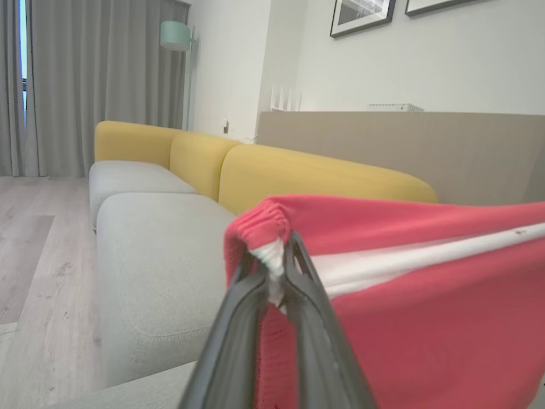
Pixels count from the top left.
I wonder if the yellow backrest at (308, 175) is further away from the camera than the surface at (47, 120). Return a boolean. False
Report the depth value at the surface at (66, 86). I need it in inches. Somewhere near 108.2 inches.
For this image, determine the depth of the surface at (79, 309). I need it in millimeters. About 1001 millimeters from the camera.
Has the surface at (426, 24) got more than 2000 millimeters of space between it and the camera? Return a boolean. False
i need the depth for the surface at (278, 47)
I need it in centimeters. It's roughly 183.2 centimeters from the lens.
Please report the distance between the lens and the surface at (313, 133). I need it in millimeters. Approximately 1427 millimeters.
